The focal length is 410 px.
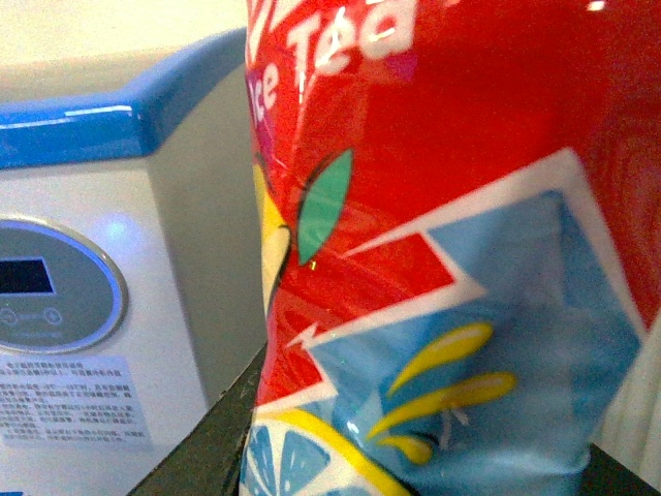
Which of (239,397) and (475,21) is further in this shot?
(239,397)

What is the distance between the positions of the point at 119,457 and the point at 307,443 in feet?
0.798

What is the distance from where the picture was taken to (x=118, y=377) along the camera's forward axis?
222 mm

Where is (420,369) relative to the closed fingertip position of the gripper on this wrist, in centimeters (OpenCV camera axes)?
(0.5, -0.6, -4.3)

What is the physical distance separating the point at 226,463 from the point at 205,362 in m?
0.174

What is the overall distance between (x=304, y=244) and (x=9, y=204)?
0.190 meters

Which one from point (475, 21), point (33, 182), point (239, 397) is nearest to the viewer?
point (475, 21)

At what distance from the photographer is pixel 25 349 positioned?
0.216 meters

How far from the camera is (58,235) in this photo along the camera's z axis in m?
0.189

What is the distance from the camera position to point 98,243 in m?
0.192

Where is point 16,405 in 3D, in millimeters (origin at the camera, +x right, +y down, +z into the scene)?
(-181, 88, 234)

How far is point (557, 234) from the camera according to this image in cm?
5.4

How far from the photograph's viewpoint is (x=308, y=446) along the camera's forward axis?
0.061 meters

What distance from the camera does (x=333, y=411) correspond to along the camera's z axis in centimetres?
6.0

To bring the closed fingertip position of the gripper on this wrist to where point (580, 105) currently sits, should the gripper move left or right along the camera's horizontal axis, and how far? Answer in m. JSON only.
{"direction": "right", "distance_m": 0.023}

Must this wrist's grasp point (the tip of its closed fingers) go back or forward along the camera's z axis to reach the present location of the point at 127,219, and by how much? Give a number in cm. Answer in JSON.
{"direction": "forward", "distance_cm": 8.8}

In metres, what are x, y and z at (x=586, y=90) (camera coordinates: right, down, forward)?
(0.031, -0.020, 0.049)

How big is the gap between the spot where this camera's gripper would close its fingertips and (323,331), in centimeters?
4.2

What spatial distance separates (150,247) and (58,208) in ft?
0.142

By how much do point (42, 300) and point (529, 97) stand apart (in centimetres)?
23.0

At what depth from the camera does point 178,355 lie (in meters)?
0.214

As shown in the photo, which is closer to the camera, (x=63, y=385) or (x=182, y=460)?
(x=182, y=460)

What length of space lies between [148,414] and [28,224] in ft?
0.391

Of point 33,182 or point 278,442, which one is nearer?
point 278,442

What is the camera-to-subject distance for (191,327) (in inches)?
8.35

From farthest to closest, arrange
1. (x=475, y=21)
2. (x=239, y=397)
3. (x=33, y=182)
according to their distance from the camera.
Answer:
(x=33, y=182) > (x=239, y=397) > (x=475, y=21)

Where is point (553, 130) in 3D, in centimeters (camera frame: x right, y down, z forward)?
(2.7, -1.5, 5.0)
